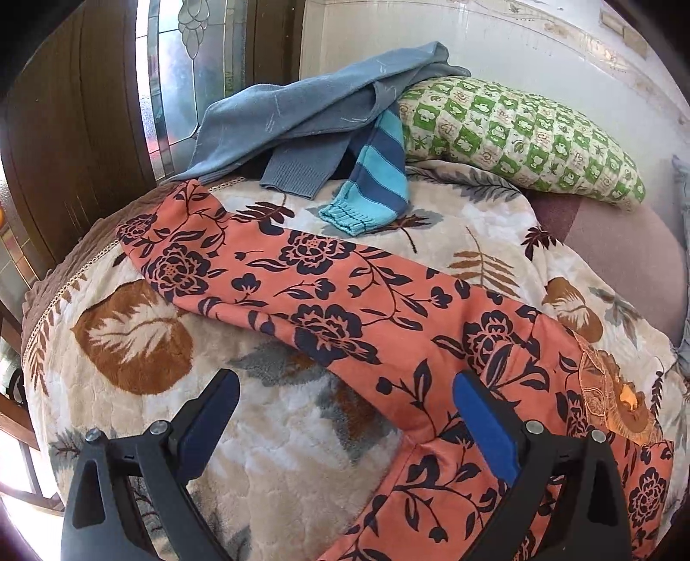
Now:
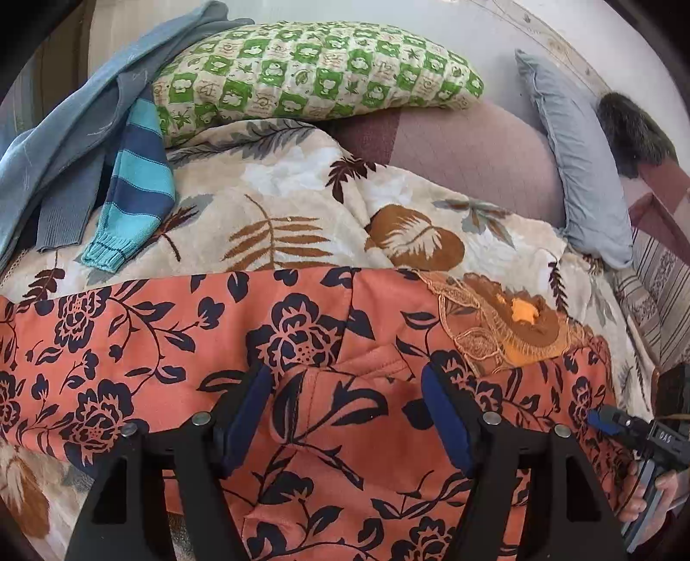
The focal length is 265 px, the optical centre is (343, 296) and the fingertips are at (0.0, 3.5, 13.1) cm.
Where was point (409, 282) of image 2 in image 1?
[567, 335]
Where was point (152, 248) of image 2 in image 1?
[391, 233]
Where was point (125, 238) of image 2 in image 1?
[366, 215]
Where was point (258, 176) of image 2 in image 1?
[474, 216]
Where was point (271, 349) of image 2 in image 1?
[476, 340]
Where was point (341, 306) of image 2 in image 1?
[525, 331]
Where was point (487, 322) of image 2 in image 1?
[604, 388]
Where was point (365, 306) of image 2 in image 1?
[539, 338]
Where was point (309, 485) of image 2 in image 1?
[472, 441]
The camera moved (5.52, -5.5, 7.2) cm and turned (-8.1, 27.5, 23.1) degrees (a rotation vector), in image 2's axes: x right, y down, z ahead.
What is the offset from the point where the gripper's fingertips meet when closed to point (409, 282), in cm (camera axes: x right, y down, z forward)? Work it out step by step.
In image 1: (567, 335)
Lens distortion: too large to triangulate
Estimated depth ≈ 20.9 cm
Right of the camera = (x - centre x) * depth / focal length = (409 - 343) * 20.9 / 265 = 5.2 cm
Down from the camera = (y - centre y) * depth / focal length = (282 - 296) * 20.9 / 265 = -1.1 cm
Offset = (right, down, depth) - fingertips = (5.2, -1.1, 20.9) - (0.0, 3.5, 13.1) = (5.2, -4.6, 7.8) cm
Between the fingers? no
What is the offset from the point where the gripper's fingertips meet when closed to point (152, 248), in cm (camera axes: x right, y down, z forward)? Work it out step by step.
In image 1: (391, 233)
Lens distortion: too large to triangulate
Estimated depth ≈ 19.1 cm
Right of the camera ≈ -17.4 cm
Down from the camera ≈ -4.4 cm
Offset = (right, down, depth) - fingertips = (-17.4, -4.4, 19.1) - (0.0, 3.5, 13.1) = (-17.4, -7.9, 6.0) cm
Between the fingers? no
